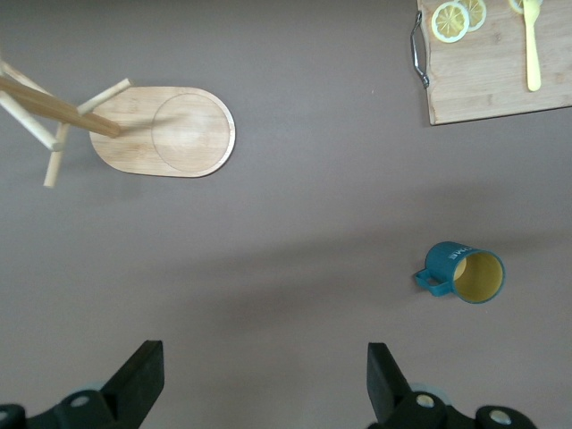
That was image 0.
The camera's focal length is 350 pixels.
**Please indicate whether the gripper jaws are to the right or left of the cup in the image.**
left

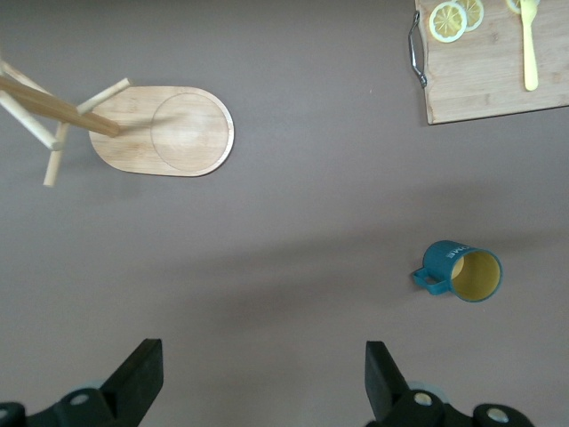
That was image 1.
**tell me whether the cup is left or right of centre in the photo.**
right

